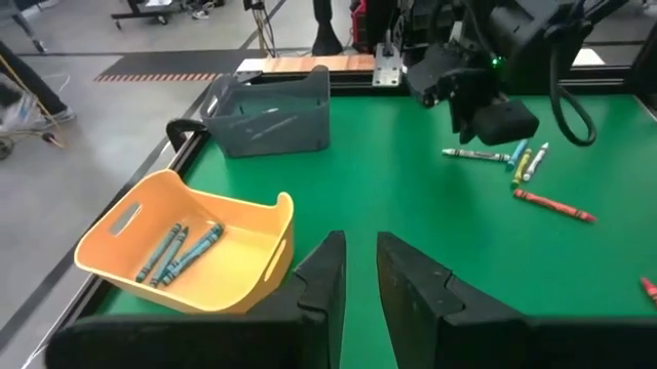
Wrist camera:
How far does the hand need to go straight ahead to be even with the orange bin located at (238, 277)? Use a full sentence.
In the pointing direction, the distance still to close between the jaws and the orange bin located at (238, 277) is 22.4 cm.
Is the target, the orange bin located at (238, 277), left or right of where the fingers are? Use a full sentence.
From the hand's current position, the orange bin located at (238, 277) is to the left.
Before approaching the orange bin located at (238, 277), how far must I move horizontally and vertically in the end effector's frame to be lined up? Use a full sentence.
Aligning the claw with the orange bin located at (238, 277) in the gripper frame takes 11.7 cm to the left and 17.0 cm down.
